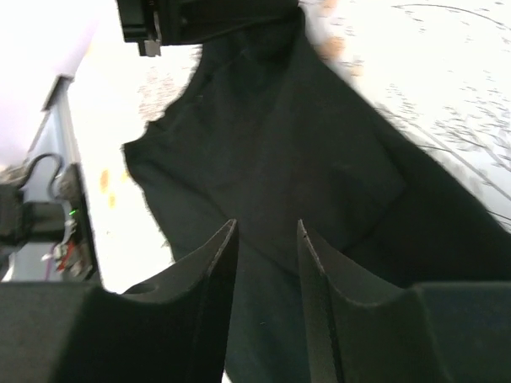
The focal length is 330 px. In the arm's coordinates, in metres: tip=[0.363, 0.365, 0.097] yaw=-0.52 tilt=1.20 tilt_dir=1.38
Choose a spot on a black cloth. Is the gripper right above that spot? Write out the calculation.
Black cloth: pixel (268, 143)
Spot straight below the gripper: (340, 234)
Error right in the picture ≈ -0.054 m
Error up in the picture ≈ 0.068 m
Picture right, in the arm's axes = (cos(yaw), sin(yaw)) = (cos(-0.52), sin(-0.52)) = (0.868, -0.497)
Picture up, in the arm's axes = (-sin(yaw), cos(yaw)) = (0.497, 0.868)
Move = error right × picture right + error up × picture up = -0.054 × (0.868, -0.497) + 0.068 × (0.497, 0.868) = (-0.013, 0.086) m
Target = tip + move = (0.363, 0.365) + (-0.013, 0.086) = (0.350, 0.451) m
Distance to move = √((-0.013)² + 0.086²) = 0.087 m
Lined up (within 0.02 m)? 0.087 ≥ 0.02, so no
